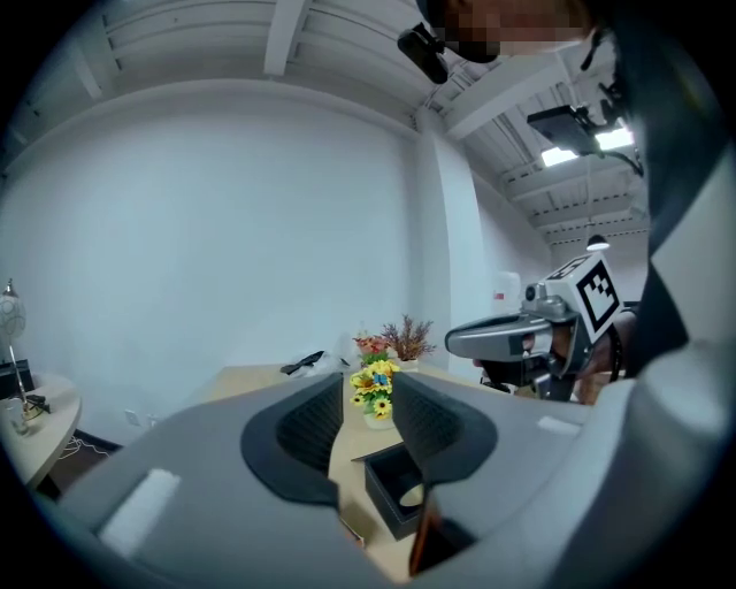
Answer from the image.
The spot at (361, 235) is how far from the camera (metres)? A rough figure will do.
It's about 1.09 m away.

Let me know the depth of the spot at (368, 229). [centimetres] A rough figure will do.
111 cm, roughly.

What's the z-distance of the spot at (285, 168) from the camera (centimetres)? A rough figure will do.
Somewhere near 86 cm.

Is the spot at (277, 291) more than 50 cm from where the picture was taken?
Yes.

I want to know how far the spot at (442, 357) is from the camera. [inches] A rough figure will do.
Its depth is about 46 in.

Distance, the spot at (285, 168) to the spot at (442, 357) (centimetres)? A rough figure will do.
Approximately 163 cm.

